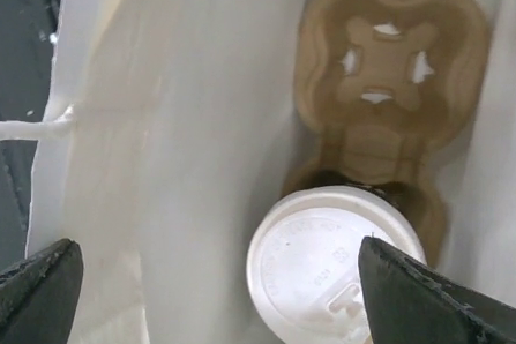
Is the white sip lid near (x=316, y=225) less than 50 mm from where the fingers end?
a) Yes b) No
b) No

